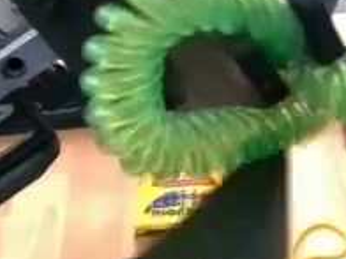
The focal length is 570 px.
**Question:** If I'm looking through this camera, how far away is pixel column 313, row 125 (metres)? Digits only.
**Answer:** 0.089

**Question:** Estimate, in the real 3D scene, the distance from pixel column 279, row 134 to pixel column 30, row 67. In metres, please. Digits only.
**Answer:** 0.085

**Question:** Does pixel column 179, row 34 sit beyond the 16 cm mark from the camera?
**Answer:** No

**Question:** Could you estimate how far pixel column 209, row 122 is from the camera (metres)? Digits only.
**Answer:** 0.092

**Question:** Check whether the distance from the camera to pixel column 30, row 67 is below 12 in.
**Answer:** Yes

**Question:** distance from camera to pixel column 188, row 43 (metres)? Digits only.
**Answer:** 0.087

